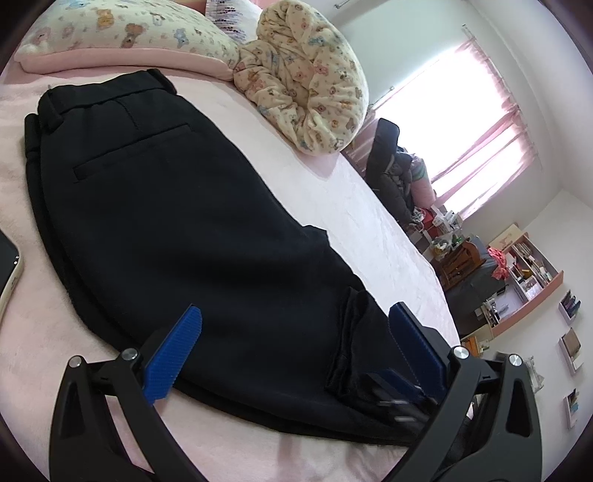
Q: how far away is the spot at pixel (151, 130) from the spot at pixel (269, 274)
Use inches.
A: About 6.7 inches apart.
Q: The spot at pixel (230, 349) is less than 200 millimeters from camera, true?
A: Yep.
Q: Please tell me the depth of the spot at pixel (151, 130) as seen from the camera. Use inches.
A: Roughly 5.9 inches.
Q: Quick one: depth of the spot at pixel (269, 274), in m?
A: Maybe 0.208 meters.
